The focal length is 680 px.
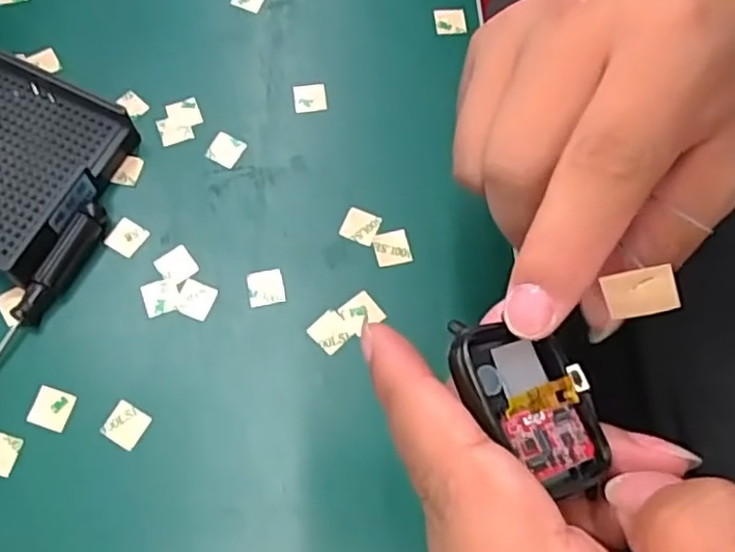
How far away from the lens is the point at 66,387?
27.2 centimetres

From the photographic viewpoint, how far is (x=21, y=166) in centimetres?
29.4

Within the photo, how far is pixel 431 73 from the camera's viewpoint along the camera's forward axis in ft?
1.121

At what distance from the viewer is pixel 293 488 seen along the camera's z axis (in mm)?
266

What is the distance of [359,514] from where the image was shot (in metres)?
0.265

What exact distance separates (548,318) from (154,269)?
0.615 ft

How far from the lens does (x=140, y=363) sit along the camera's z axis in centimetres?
27.9

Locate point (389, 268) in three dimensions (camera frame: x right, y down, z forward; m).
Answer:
(0.009, -0.003, 0.302)

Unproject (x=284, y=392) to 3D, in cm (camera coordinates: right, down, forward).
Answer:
(-3.4, 4.8, 27.9)

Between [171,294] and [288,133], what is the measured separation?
3.75 inches

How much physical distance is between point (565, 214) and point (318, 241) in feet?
0.509

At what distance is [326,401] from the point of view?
279 millimetres

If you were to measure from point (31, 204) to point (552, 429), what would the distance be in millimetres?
236

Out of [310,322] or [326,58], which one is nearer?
[310,322]

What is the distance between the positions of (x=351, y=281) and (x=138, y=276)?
94 mm

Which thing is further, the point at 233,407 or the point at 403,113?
the point at 403,113

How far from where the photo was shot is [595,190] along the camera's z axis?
16.3 centimetres

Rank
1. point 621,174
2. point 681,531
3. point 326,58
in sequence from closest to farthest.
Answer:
point 681,531 < point 621,174 < point 326,58

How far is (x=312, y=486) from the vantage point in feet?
0.875

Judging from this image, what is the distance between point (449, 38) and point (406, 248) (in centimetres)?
11.9

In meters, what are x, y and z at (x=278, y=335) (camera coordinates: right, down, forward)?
(-0.038, 0.025, 0.287)

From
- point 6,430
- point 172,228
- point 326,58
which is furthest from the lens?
point 326,58

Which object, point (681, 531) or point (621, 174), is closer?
point (681, 531)
